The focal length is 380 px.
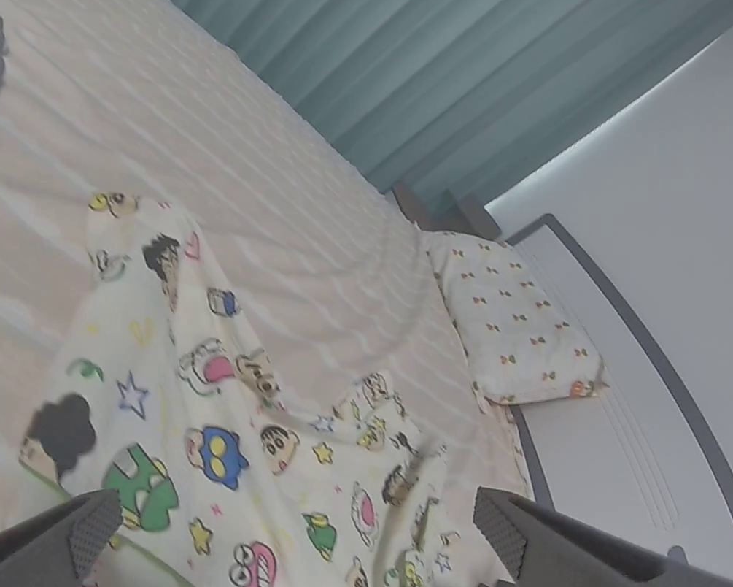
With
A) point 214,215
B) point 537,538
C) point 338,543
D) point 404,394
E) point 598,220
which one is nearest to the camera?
point 537,538

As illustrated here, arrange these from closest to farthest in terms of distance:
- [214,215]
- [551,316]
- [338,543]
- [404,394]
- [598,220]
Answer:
1. [338,543]
2. [214,215]
3. [404,394]
4. [551,316]
5. [598,220]

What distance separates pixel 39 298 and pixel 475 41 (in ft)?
5.109

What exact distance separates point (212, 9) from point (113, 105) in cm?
103.6

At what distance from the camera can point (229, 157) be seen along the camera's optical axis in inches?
20.67

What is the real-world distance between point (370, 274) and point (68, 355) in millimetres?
578

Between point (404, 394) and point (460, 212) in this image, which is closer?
point (404, 394)

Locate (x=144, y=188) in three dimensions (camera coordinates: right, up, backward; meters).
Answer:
(-0.218, 0.109, -0.330)

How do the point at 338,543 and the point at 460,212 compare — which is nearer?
the point at 338,543

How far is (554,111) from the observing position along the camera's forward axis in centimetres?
147.5

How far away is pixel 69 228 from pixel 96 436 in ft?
0.566

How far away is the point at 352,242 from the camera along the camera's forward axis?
0.739 m

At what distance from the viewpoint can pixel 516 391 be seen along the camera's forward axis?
0.903 metres

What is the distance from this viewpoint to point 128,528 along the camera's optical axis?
0.147 m

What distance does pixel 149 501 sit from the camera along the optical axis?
6.54 inches

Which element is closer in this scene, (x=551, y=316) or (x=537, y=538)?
(x=537, y=538)

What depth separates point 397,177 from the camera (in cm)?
162.0

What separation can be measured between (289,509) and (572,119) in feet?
5.991

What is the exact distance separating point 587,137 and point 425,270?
3.690 feet

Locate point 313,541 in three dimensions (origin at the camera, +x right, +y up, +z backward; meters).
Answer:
(-0.035, -0.189, -0.254)

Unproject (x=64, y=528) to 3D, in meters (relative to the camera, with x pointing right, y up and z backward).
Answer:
(-0.062, -0.050, -0.055)

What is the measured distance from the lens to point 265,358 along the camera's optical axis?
0.962 ft

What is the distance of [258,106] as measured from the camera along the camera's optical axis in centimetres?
79.0
